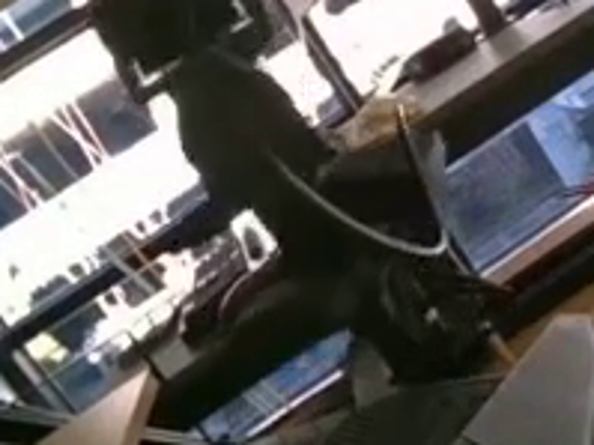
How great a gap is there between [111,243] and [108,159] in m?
0.305

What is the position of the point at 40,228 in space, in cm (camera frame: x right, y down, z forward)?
(-88.9, 1.6, 375.7)

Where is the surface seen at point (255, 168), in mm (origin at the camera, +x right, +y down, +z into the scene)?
(-19, -29, 533)

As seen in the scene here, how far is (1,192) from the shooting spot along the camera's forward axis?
12.314ft

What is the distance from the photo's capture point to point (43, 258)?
376.9 cm

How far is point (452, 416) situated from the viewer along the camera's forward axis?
48.5 cm

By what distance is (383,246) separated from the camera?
0.549 meters

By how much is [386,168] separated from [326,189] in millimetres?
37

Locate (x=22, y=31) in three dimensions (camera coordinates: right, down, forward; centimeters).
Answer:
(-94.1, -68.2, 368.6)

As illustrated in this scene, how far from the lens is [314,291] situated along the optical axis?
547 millimetres

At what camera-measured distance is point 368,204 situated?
56.3cm

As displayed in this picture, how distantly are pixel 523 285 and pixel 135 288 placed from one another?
3.045 m

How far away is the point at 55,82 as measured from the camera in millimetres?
3693

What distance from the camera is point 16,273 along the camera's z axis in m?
3.782

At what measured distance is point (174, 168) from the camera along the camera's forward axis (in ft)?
12.125

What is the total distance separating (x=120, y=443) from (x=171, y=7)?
23.7 centimetres
